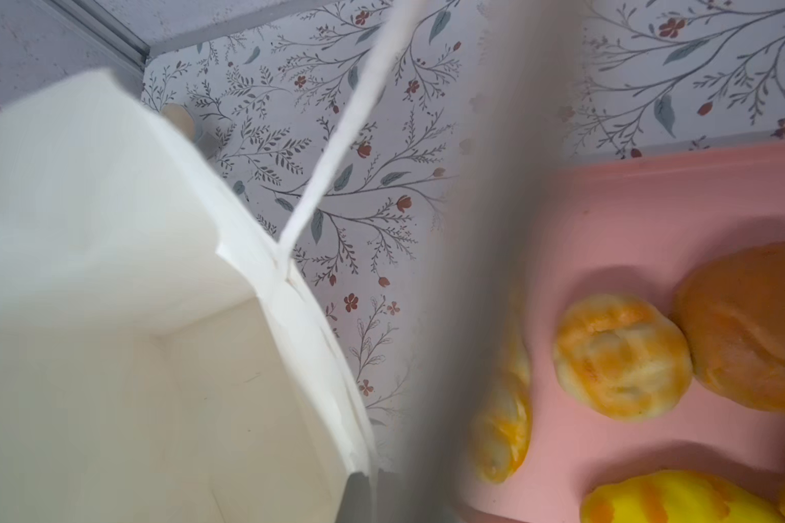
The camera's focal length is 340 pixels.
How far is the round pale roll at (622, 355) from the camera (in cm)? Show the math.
True size ≈ 7.3 cm
Edges: (591, 408), (652, 306)
Apparent size = √((652 - 591)² + (408 - 306)²) = 119 px
Depth = focal length · true size / apparent size = 340 · 7.3 / 119 = 20.9 cm
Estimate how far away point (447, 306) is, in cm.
30.6
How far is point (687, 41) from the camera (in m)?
0.261
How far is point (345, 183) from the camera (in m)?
0.363
